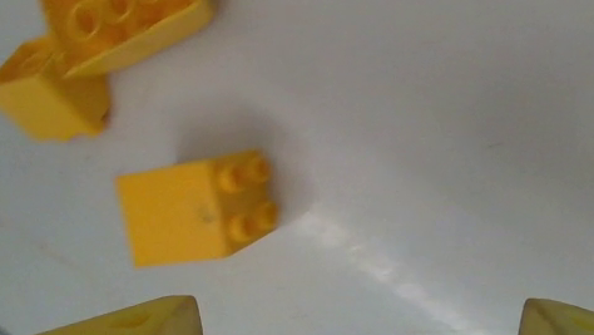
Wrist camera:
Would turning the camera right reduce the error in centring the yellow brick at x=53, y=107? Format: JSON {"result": "no"}
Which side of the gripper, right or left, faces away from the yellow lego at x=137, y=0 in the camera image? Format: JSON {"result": "right"}
